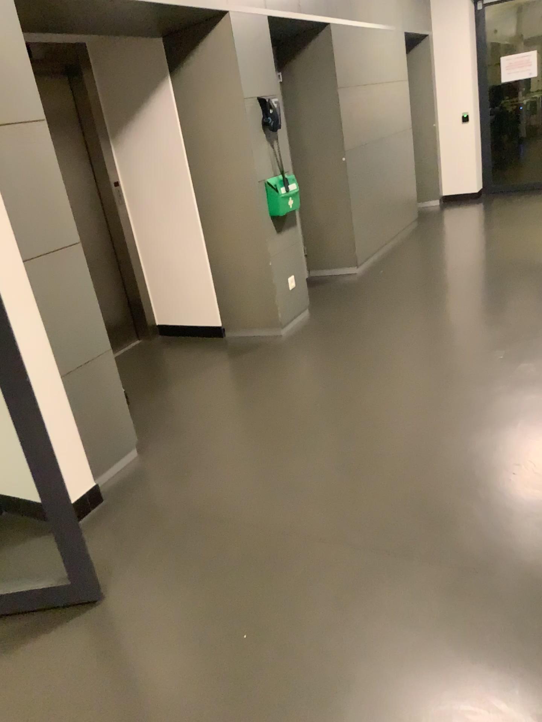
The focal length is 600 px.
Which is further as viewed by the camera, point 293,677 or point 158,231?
point 158,231

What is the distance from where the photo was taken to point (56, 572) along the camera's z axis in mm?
2232

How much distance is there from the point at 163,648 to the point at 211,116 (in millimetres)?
3204

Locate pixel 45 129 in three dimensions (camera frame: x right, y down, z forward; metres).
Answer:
(-0.89, -0.89, 2.40)

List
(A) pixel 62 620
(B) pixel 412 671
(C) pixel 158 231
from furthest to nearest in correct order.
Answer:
1. (C) pixel 158 231
2. (A) pixel 62 620
3. (B) pixel 412 671

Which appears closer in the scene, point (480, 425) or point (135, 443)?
point (480, 425)

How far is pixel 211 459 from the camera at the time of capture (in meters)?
2.88

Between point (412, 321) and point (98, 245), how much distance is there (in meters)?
2.37

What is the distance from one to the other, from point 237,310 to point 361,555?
2614mm

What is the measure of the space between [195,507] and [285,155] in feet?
9.21

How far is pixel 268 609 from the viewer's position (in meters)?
1.93

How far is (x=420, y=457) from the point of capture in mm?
2611

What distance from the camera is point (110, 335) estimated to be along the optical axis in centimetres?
464

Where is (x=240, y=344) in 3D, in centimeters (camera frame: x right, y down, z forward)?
(-21, -7, 436)

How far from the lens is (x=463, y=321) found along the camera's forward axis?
13.3 feet

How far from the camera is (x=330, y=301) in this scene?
4949mm

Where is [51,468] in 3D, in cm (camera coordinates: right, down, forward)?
(-70, 37, 193)

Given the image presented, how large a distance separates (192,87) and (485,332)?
2.46 metres

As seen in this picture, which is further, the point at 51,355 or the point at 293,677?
the point at 51,355

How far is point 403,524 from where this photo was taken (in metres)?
2.20

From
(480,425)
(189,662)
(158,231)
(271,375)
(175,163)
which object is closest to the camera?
(189,662)

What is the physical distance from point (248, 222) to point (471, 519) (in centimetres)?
262

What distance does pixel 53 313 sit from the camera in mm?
2566
